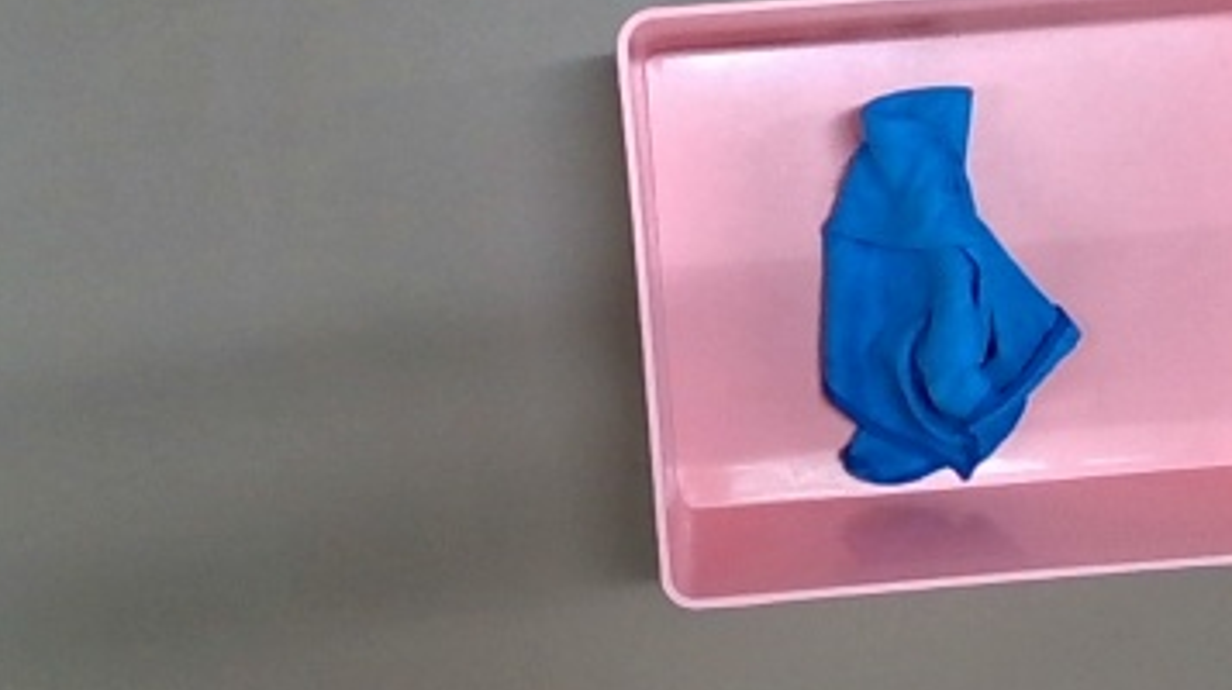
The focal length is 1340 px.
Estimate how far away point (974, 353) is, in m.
0.587
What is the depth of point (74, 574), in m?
0.650
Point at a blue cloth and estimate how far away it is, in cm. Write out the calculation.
Position in the image: (930, 332)
Endpoints: (950, 87), (950, 470)
Span in the image = 470 - 87 = 383 px
Actual span: about 17.4 cm
Distance = focal length * actual span / span in the image = 1340 * 17.4 / 383 = 60.9 cm
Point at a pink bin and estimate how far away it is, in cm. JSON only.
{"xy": [688, 367], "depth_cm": 63.5}
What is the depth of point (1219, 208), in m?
0.621
